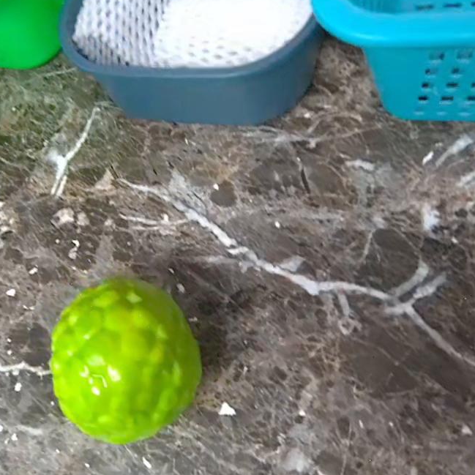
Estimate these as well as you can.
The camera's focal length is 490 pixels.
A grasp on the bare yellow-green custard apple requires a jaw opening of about 6.9cm.
